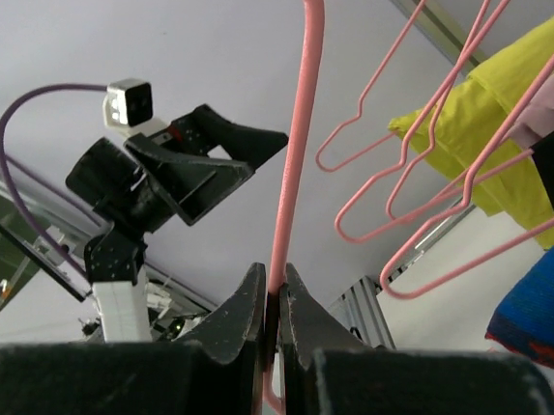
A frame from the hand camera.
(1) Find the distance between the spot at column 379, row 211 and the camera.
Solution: Its depth is about 80.7 cm.
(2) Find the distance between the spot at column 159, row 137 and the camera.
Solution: About 39.6 cm from the camera.
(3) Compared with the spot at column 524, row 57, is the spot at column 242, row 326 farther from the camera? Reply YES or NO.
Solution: NO.
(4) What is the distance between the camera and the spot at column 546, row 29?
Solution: Close to 37.5 cm.
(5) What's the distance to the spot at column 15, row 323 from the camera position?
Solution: About 302.2 cm.
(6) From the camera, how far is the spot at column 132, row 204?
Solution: 44.5 cm, roughly.
